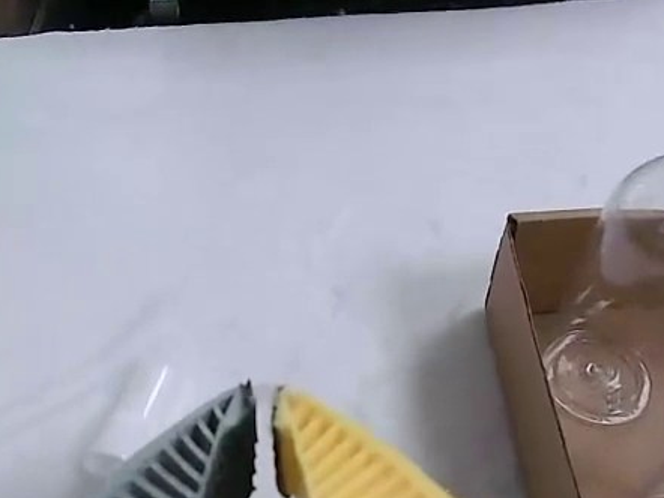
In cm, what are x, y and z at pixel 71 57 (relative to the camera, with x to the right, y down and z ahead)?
(-16.1, -11.8, 41.8)

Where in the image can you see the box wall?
[528, 368]

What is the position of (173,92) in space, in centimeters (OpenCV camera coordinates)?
(-9.2, -9.1, 39.5)

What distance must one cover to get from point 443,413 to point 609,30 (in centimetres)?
29.6

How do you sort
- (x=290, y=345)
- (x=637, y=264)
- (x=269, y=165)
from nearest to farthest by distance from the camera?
(x=637, y=264), (x=290, y=345), (x=269, y=165)

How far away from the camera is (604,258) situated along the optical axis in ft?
0.668

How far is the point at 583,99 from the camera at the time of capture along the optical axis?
384 mm

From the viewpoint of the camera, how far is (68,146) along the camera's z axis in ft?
1.187

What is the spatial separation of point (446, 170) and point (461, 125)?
39mm

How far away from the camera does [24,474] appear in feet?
0.730

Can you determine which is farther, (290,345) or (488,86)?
(488,86)

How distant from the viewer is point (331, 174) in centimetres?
34.5

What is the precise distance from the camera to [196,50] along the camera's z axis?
42.3 cm

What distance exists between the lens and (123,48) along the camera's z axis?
42.4cm

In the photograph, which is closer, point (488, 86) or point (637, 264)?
point (637, 264)

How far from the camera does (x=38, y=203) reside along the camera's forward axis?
331mm

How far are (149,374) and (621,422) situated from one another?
0.174 meters

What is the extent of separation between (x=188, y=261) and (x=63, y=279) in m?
0.055
